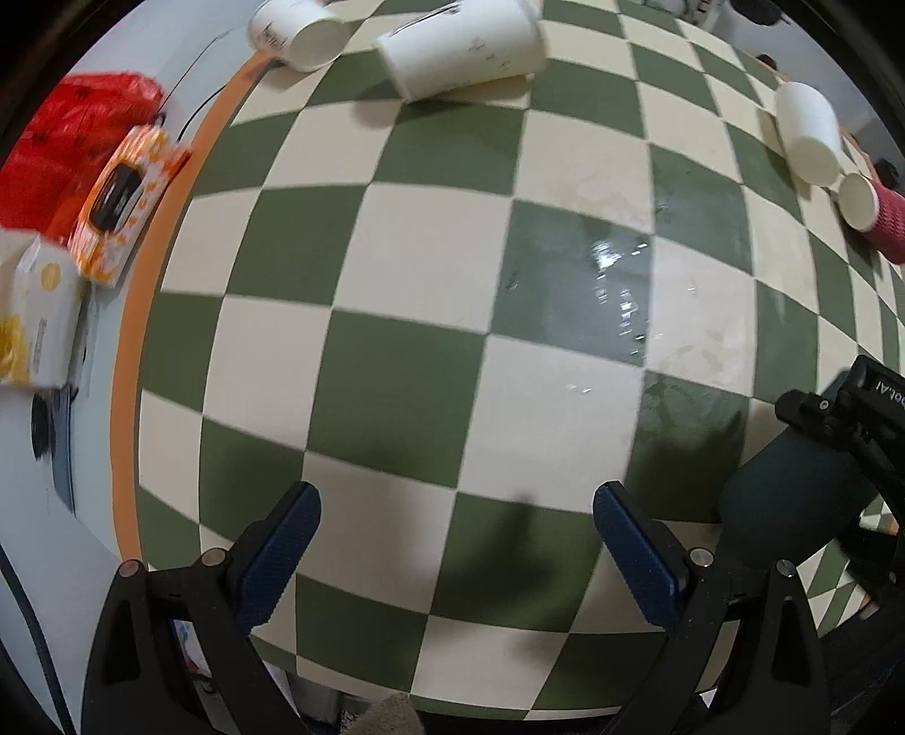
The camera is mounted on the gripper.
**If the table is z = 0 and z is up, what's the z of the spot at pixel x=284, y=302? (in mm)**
about 0 mm

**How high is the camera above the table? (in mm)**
about 164 mm

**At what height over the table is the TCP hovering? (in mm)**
about 32 mm

